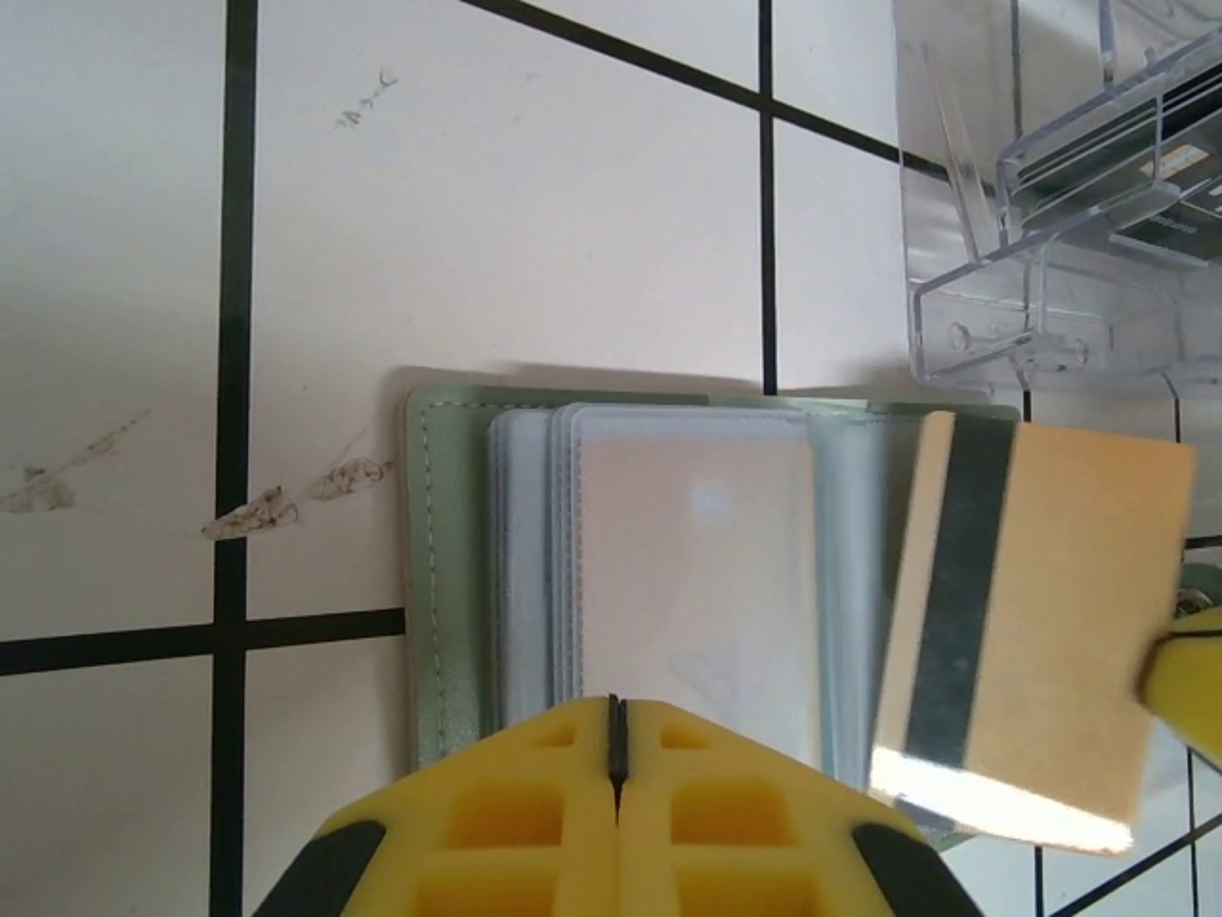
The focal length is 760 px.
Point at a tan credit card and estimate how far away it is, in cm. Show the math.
Location: (1070, 612)
Endpoints: (999, 835), (1059, 429)
Size in the image = sqrt((1059 - 999)^2 + (835 - 429)^2) = 410 px
True size: about 8.2 cm
Distance = focal length * true size / size in the image = 760 * 8.2 / 410 = 15.2 cm
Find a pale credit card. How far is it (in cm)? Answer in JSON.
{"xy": [688, 554], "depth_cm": 12.9}
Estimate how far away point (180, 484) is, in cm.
9.6
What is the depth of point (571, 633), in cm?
11.7
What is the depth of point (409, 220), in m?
0.114
